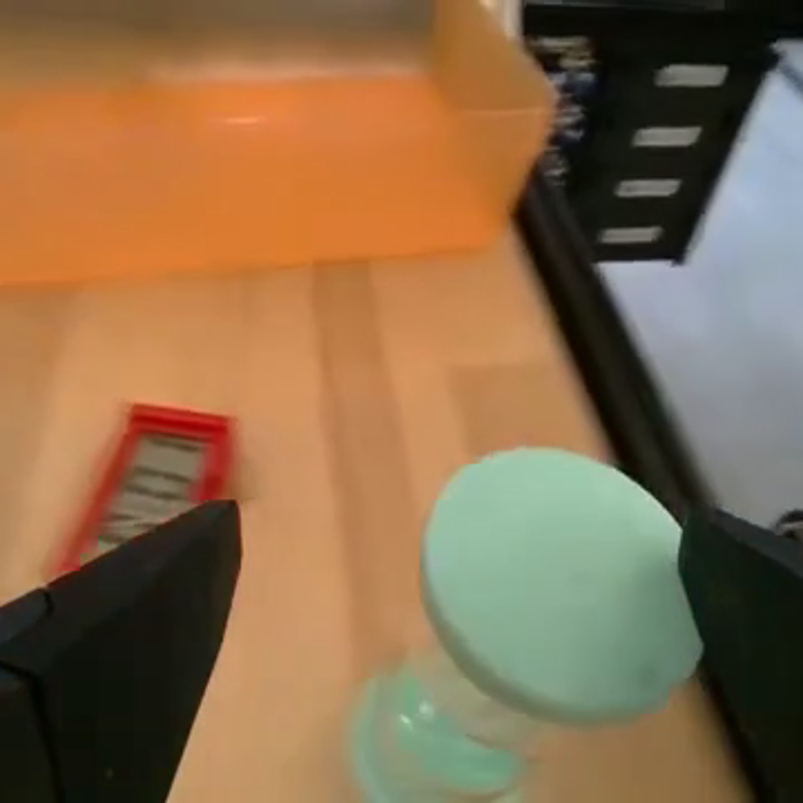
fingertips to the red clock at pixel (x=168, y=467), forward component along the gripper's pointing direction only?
4.0 inches.
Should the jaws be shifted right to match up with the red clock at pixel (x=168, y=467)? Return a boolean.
False
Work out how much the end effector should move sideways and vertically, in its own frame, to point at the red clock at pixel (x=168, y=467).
Left: 3.0 inches, down: 1.4 inches.
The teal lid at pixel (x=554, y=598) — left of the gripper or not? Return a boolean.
False
